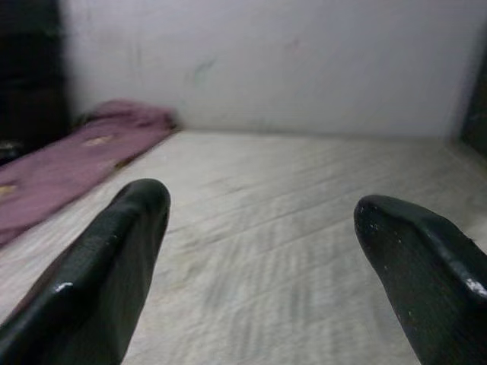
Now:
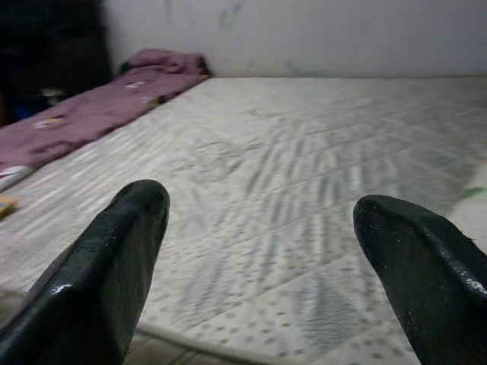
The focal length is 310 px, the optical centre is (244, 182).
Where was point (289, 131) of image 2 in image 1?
[257, 212]
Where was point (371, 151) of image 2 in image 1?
[339, 245]
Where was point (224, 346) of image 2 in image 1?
out of view
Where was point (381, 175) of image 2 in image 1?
[349, 281]
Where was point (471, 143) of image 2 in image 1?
hidden
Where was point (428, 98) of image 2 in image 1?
[393, 168]
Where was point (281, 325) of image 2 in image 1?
out of view
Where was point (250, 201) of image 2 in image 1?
[213, 323]
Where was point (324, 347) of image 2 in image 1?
out of view
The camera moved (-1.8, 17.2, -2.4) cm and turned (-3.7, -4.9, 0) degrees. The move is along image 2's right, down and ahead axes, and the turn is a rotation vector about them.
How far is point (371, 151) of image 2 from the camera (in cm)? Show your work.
In image 1: (339, 245)
Lens distortion: small
Corrected for the turn = (339, 245) rotated by (3.7, 4.9, 0) degrees = (368, 226)
Disparity in y = 226 − 151 = 75 px
Pixels from centre = 226 − 182 = 44 px
Depth = (focal length × move down − pixels from centre × move ahead) ÷ disparity = (310 × 17.2 − 44 × (-2.4)) ÷ 75 = (5332 − (-105.6)) ÷ 75 = 5437.6 ÷ 75 = 72.5 cm
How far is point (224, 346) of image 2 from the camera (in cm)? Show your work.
In image 1: out of view, so can't triangulate
Depth by eye ≈ 33.4 cm
